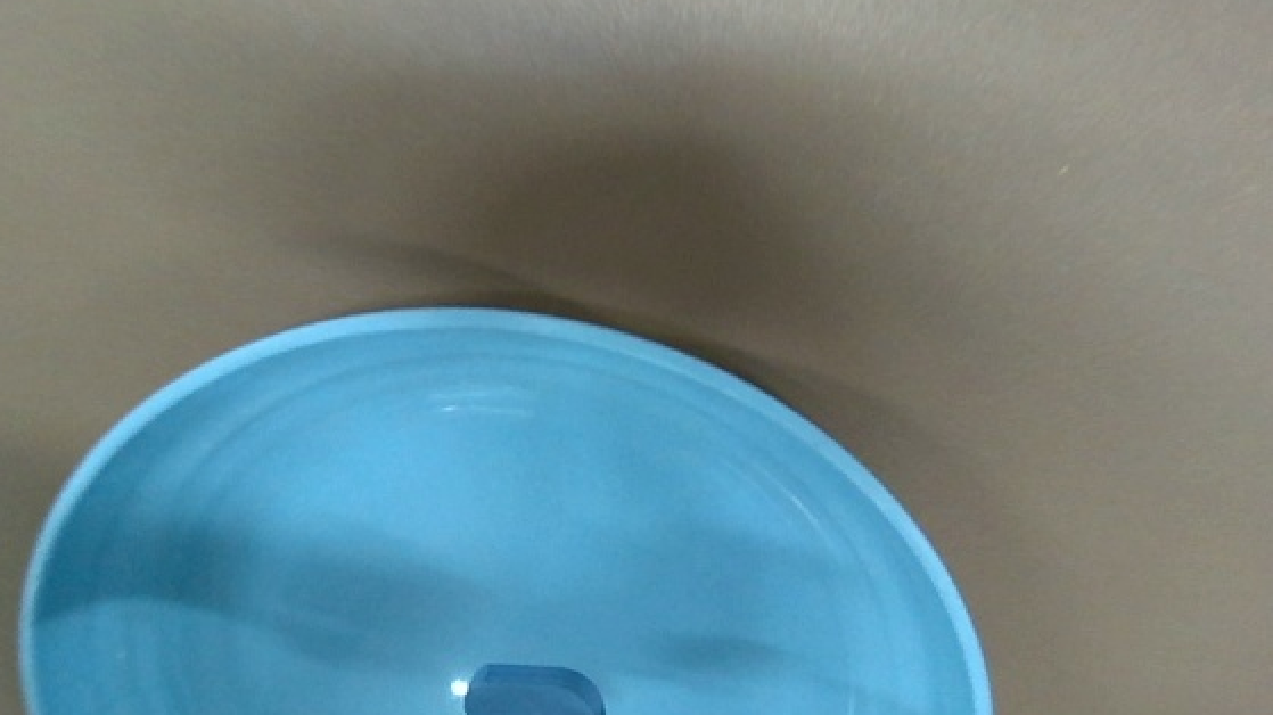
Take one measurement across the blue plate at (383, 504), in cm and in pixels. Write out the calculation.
Real size ~ 17.4 cm
Edge pixels: (27, 581), (965, 613)
Size in the image = sqrt((965 - 27)**2 + (613 - 581)**2) = 939 px
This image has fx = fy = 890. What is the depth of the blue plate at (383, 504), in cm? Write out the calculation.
Depth = focal length * real size / size in the image = 890 * 17.4 / 939 = 16.5 cm
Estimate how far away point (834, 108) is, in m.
0.147
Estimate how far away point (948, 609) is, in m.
0.154
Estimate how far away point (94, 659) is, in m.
0.181
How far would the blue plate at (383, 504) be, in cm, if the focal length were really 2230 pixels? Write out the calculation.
Depth = focal length * real size / size in the image = 2230 * 17.4 / 939 = 41.3 cm
